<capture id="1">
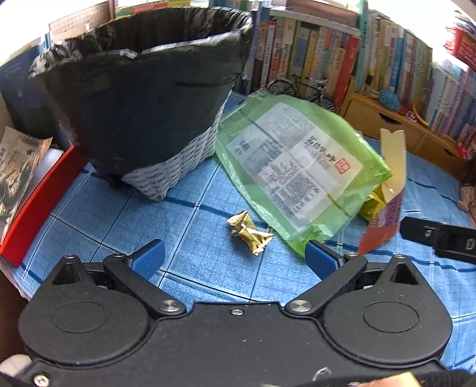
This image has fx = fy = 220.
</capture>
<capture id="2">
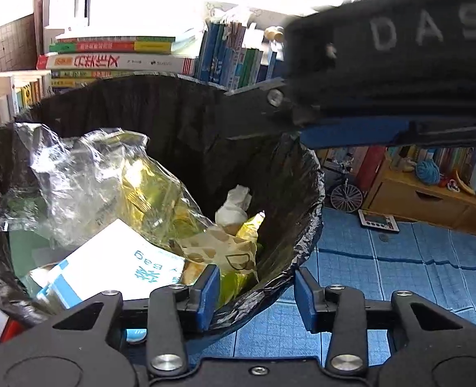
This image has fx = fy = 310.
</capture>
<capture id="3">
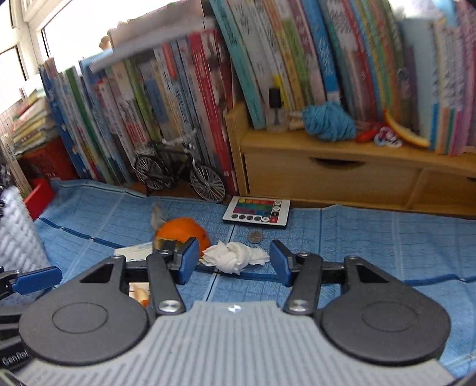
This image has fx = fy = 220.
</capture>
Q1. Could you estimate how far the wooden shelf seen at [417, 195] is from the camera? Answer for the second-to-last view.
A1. That's 0.544 m.

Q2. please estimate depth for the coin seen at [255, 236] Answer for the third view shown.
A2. Depth: 0.272 m.

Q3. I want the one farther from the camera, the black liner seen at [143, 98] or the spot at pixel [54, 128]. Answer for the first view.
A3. The spot at pixel [54, 128] is deeper.

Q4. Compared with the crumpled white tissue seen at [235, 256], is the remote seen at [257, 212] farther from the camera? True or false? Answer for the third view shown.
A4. true

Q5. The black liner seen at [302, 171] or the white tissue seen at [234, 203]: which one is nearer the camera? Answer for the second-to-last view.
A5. The black liner is closest.

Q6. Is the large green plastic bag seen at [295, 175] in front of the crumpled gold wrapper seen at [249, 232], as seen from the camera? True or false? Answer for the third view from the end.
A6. false

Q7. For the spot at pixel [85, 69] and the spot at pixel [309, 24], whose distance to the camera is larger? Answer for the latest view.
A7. It's the spot at pixel [85, 69].

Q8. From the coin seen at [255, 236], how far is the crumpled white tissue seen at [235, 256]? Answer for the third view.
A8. About 0.051 m, straight-line.

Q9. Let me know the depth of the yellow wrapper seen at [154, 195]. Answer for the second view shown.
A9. The camera is 0.255 m from the yellow wrapper seen at [154, 195].

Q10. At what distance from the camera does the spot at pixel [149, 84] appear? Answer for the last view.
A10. 0.291 m.

